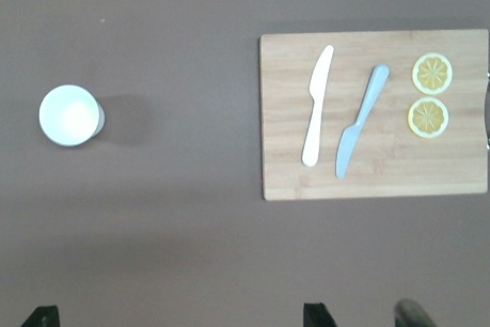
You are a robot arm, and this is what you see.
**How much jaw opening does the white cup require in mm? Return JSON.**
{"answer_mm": 76}

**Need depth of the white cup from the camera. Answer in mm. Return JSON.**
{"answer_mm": 528}

